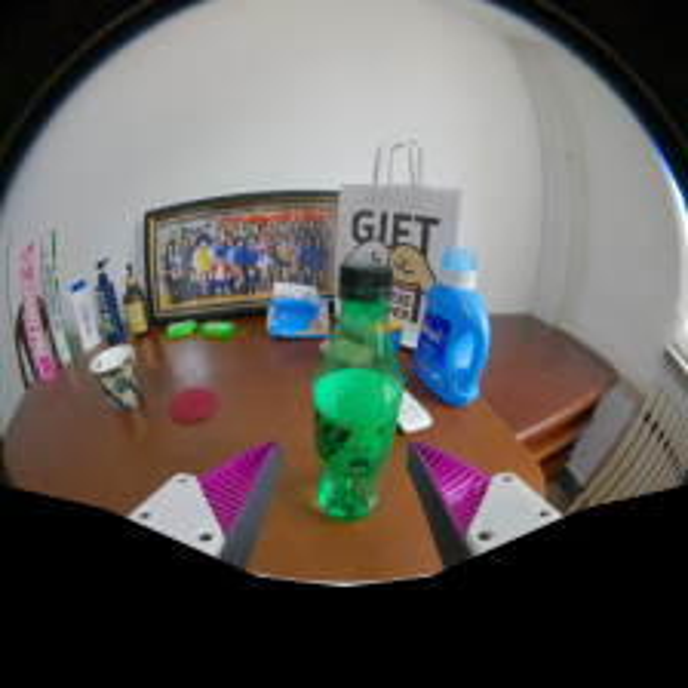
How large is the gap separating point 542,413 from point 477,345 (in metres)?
0.316

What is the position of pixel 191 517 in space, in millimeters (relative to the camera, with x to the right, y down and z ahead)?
(-54, 62, 67)

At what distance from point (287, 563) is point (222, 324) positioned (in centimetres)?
57.9

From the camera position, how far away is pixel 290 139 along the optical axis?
0.619 metres

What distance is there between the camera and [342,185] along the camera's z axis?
1.859ft

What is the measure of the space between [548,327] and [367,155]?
1.028m

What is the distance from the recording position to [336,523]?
23.4 cm

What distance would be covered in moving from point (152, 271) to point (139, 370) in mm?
328

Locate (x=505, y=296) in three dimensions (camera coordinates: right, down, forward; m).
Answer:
(0.709, -0.206, 1.021)

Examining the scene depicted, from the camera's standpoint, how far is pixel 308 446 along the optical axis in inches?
13.18

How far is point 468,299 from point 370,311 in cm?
28.3

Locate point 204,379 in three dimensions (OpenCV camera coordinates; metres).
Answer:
(-0.266, 0.069, 0.457)

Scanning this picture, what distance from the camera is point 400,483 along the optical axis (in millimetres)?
283

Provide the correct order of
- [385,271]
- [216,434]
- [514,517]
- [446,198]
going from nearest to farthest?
1. [514,517]
2. [385,271]
3. [216,434]
4. [446,198]

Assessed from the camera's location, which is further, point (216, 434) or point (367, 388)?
point (216, 434)

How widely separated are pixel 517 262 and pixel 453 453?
102.2cm

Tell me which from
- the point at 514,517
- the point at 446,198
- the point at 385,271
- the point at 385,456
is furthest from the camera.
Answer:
the point at 446,198

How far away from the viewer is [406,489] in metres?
0.275

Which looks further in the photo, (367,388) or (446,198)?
(446,198)

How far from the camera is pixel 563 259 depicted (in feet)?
2.820

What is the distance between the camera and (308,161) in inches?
26.19

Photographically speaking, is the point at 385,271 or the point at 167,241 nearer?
the point at 385,271

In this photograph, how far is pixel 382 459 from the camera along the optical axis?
18.8cm
